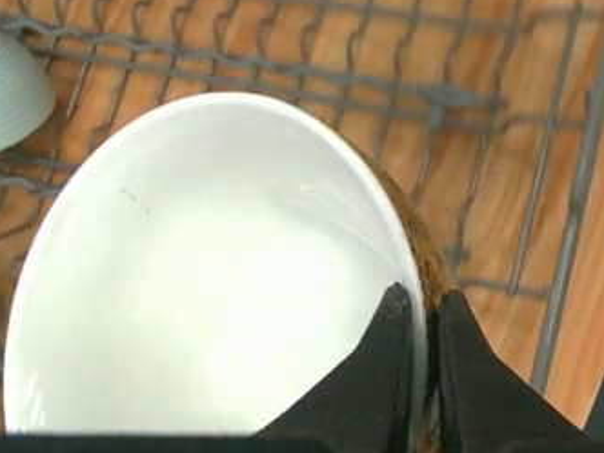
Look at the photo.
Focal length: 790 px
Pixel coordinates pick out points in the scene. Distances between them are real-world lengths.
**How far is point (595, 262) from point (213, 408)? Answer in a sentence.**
Point (595, 262) and point (213, 408) are 0.261 meters apart.

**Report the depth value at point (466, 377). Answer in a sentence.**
The photo places point (466, 377) at a depth of 0.094 meters.

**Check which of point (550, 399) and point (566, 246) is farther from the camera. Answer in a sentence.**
Of the pair point (550, 399) and point (566, 246), the one farther out is point (550, 399).

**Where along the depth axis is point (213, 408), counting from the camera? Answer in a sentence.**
Point (213, 408) has a depth from the camera of 0.192 meters.

